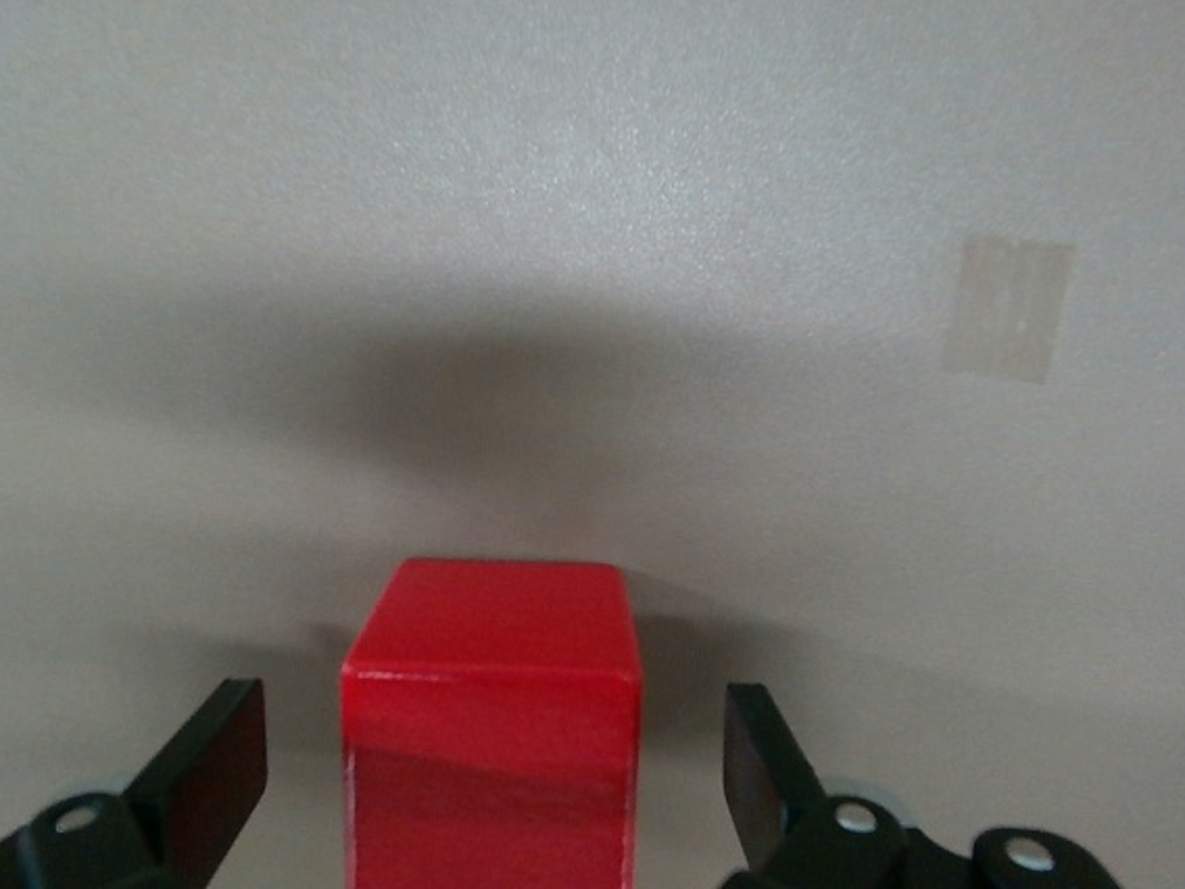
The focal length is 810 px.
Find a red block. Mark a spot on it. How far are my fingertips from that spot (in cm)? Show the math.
Where the fingertips would meet: pixel (496, 703), depth ≈ 16.4 cm
Red block: pixel (491, 675), depth ≈ 13.1 cm
Forward = object depth - fingertip depth = 13.1 - 16.4 = -3.3 cm
Right of the fingertips ≈ 0.1 cm
Down from the fingertips ≈ -1.7 cm
Total distance = √(forward² + right² + down²) = √((-3.3)² + 0.1² + (-1.7)²) = 3.7 cm
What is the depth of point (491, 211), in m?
0.16
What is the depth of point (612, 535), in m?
0.17
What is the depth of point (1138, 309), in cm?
16.5
